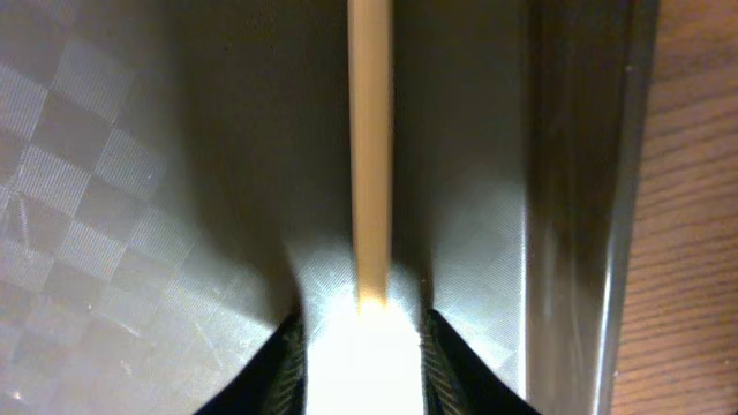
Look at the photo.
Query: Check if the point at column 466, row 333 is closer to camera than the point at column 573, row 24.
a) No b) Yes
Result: a
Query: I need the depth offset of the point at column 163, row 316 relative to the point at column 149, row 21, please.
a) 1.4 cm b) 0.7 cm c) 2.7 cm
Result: c
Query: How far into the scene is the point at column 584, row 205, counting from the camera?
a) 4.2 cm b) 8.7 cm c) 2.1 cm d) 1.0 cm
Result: b
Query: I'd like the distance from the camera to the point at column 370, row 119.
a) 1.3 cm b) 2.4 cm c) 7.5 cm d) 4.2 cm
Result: c
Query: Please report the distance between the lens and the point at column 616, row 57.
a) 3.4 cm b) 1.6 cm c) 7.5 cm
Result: c
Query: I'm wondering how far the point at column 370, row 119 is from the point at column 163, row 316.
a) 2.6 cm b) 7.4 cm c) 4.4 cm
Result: b
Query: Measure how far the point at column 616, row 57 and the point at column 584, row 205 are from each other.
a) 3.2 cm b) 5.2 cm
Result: a
